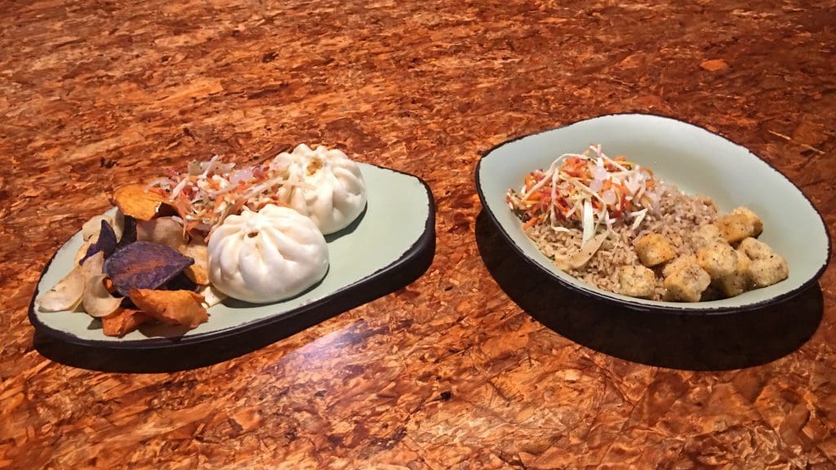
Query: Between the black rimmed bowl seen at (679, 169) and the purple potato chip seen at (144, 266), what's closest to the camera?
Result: The purple potato chip, by the look of it.
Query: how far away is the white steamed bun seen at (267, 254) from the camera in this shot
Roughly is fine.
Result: Depth: 53cm.
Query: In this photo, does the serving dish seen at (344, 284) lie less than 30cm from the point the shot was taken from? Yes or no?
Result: No
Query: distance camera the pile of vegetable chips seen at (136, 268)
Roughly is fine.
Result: Somewhere near 52cm.
